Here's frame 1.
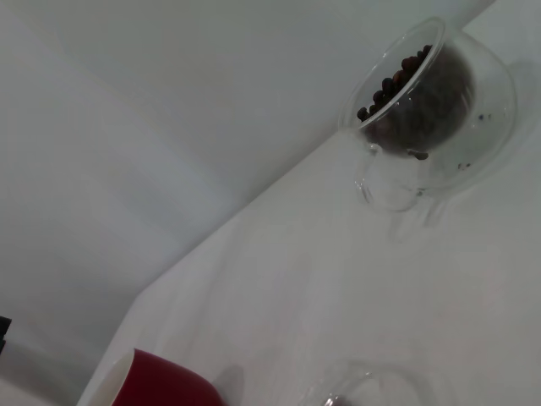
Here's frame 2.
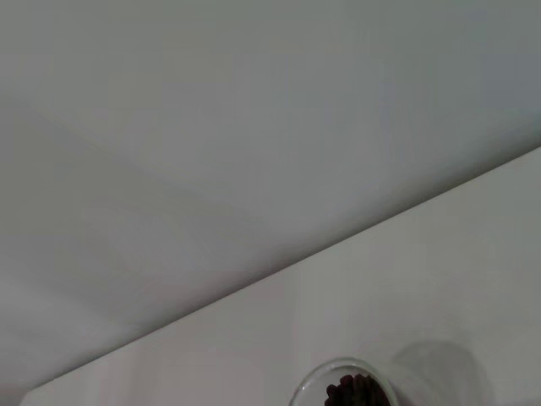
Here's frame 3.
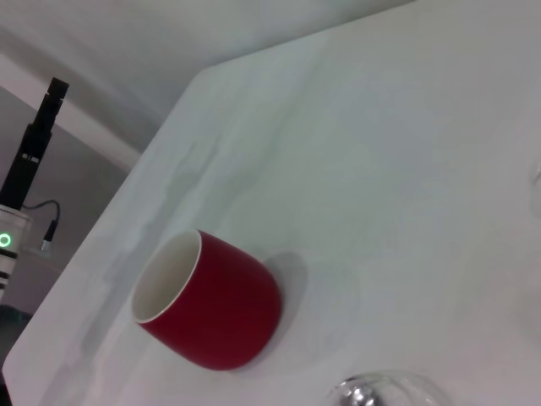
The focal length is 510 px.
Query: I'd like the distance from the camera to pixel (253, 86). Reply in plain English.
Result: Seen from the camera, pixel (253, 86) lies at a depth of 68.8 cm.
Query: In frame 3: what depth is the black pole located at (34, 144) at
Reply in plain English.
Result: The camera sees the black pole located at (34, 144) at a depth of 57.2 cm.
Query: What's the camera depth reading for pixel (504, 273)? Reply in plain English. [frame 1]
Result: Judging by eye, pixel (504, 273) is 24.8 cm from the camera.
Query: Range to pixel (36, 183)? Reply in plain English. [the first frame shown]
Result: Pixel (36, 183) is at a depth of 83.8 cm.
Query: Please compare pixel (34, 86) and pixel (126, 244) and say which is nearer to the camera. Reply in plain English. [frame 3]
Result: Of the two, pixel (34, 86) and pixel (126, 244), the one nearest the camera is pixel (126, 244).
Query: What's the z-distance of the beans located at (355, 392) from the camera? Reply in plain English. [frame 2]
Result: The photo places the beans located at (355, 392) at a depth of 29.3 cm.
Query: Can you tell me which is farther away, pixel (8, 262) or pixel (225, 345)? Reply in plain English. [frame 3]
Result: Between pixel (8, 262) and pixel (225, 345), the one lying at greater depth is pixel (8, 262).
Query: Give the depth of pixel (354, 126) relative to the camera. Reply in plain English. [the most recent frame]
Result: Pixel (354, 126) is at a depth of 46.0 cm.
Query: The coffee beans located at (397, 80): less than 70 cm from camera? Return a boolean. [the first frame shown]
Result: true
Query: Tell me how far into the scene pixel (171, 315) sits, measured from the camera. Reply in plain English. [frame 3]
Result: The distance from the camera to pixel (171, 315) is 33.6 cm.
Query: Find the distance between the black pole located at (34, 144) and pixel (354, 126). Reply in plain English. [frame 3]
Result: From the black pole located at (34, 144) to pixel (354, 126) it is 35.6 cm.
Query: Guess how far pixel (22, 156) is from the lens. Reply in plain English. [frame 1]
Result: Along the camera's viewing axis, pixel (22, 156) is 80.0 cm out.
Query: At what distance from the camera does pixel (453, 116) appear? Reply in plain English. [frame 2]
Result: The camera depth at pixel (453, 116) is 35.8 cm.
